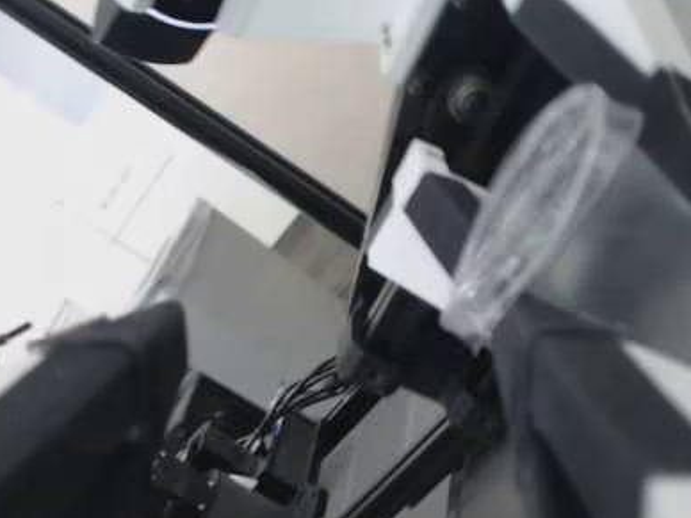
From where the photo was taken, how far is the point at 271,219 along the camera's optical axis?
4011 mm

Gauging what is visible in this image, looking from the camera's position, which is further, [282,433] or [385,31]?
[282,433]

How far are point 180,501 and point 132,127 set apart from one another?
10.589 feet

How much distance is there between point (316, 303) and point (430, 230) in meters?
3.554

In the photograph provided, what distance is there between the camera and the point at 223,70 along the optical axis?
3303 mm

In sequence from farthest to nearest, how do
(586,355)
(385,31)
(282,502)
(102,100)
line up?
(102,100), (282,502), (385,31), (586,355)

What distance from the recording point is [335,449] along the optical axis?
3.094ft

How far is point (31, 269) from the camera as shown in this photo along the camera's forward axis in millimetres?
4033

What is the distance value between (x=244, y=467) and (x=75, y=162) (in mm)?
3218

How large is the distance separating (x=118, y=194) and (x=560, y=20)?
3866 mm

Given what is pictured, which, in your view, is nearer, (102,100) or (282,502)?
(282,502)

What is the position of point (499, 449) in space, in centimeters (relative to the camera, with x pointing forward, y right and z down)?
(65.9, 8.9, 11.1)

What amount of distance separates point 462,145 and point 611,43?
0.270ft

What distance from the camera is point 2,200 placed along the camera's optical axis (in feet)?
13.004

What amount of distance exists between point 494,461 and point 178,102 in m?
0.351

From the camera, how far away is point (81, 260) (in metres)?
4.027

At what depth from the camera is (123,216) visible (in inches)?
157.03

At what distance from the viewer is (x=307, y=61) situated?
3.316m

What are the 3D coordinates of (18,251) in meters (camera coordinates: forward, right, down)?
(4.015, -1.168, -0.027)

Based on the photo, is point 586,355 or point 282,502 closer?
point 586,355

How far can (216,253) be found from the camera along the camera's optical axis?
364.2 centimetres

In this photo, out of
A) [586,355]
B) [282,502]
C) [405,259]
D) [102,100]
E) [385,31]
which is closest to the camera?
[586,355]

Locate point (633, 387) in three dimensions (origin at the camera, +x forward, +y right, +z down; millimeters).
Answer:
(88, 22, 10)
